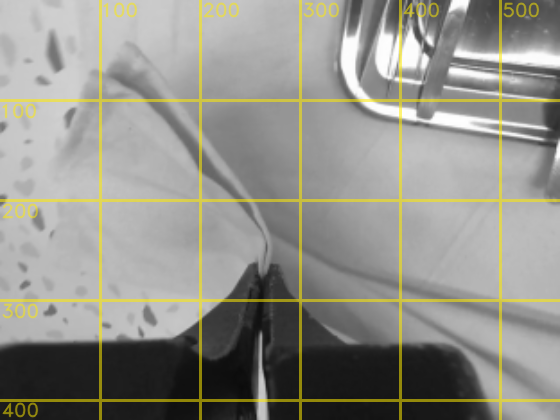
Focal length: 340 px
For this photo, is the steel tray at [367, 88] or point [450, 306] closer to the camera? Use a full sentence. Of the steel tray at [367, 88] and point [450, 306], the shallower in depth is the steel tray at [367, 88].
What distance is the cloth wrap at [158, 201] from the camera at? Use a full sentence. From the look of it, the cloth wrap at [158, 201] is 8 inches from the camera.
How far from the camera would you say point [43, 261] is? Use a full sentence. Measured from the camera, point [43, 261] is 12 inches away.
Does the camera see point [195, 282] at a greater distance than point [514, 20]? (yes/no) Yes
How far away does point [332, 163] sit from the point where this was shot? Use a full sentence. Point [332, 163] is at a depth of 9 inches.
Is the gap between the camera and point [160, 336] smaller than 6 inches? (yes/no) No
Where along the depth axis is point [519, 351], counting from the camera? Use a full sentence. From the lens, point [519, 351] is about 9 inches away.
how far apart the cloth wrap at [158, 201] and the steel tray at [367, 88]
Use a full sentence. The cloth wrap at [158, 201] and the steel tray at [367, 88] sit about 6 inches from each other.
